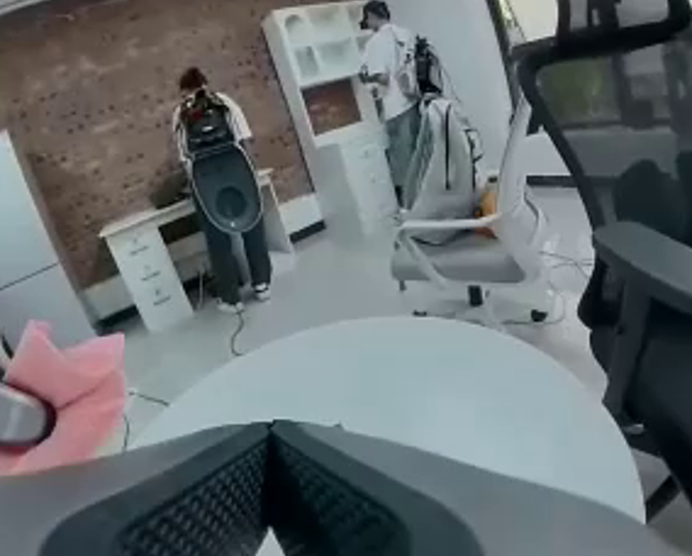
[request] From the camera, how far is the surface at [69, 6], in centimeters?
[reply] 178.8 centimeters, roughly.
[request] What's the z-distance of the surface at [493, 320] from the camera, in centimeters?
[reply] The surface at [493, 320] sits about 134.9 centimeters away.
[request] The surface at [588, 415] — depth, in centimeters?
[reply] 29.1 centimeters, roughly.
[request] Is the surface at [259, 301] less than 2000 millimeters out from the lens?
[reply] No.
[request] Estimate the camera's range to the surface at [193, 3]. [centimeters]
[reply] Approximately 231.1 centimeters.
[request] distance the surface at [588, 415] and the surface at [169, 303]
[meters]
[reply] Estimated: 2.363 meters.
